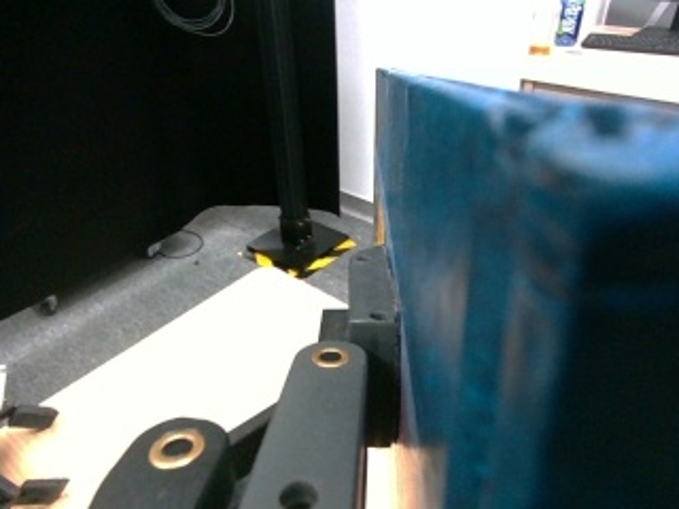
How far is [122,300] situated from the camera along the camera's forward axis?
5.462ft

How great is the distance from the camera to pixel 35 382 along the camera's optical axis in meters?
1.38

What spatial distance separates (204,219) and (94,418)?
1.63m

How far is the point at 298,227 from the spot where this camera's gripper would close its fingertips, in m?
1.71

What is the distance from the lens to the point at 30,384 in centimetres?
137.2

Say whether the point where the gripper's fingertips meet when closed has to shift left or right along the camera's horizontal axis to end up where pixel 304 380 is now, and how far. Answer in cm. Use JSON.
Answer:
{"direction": "left", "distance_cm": 2.1}

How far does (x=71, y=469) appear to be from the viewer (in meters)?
0.48

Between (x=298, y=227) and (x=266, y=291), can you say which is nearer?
(x=266, y=291)

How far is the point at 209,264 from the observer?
1.81m

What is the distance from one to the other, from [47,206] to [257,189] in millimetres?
700

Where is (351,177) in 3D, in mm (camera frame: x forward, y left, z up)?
(2003, -53, 337)

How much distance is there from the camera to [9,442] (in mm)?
512

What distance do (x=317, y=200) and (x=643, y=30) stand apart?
124.0cm

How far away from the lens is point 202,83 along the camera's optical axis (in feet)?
5.10

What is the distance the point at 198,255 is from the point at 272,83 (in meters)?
0.76

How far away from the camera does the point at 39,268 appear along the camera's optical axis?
1.43 metres

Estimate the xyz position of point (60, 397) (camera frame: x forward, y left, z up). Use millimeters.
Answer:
(557, 329, -169)

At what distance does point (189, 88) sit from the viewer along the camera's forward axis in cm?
154.8

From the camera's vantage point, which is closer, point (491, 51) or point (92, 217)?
point (491, 51)

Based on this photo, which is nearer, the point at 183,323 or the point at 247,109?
the point at 183,323

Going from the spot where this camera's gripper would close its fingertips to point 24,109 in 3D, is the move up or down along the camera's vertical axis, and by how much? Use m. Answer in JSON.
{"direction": "up", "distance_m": 0.384}

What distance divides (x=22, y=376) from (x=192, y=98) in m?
1.00

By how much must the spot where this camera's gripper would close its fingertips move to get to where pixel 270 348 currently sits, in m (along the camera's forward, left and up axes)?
(0.489, 0.104, -0.114)

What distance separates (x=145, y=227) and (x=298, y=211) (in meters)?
0.54

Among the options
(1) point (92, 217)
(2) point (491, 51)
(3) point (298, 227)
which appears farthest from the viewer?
(3) point (298, 227)

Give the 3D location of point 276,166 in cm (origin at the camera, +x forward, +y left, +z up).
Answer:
(167.9, 22.4, 31.8)

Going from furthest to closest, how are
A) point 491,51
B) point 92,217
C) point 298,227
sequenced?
point 298,227 → point 92,217 → point 491,51
